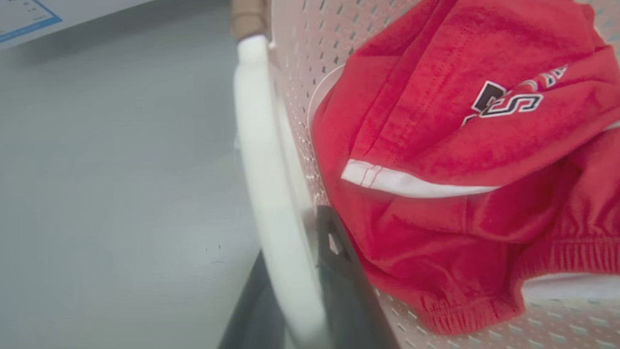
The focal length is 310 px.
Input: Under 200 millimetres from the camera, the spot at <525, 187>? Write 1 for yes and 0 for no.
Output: 1
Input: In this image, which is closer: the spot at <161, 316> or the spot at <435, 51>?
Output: the spot at <435, 51>
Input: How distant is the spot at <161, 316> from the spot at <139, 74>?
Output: 182 millimetres
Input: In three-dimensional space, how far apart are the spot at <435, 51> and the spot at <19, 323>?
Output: 345 millimetres
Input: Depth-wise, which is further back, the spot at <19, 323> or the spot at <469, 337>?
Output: the spot at <19, 323>
